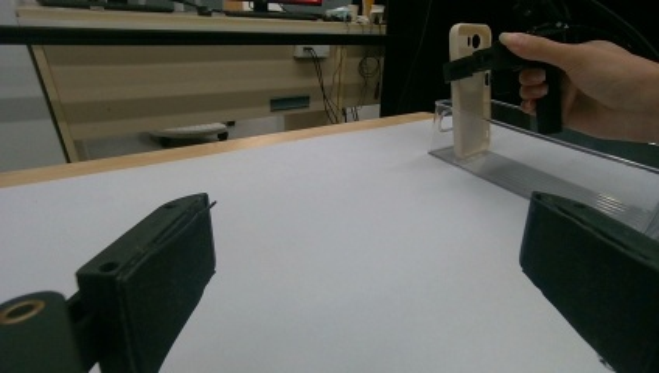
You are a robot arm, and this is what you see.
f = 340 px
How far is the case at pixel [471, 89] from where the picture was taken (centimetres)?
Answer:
43.2
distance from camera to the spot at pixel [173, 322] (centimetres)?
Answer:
7.1
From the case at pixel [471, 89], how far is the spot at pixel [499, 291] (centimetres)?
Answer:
28.3
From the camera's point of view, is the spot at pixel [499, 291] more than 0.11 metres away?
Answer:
Yes
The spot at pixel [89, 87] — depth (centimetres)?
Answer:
117.9
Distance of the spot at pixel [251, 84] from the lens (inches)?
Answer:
58.1
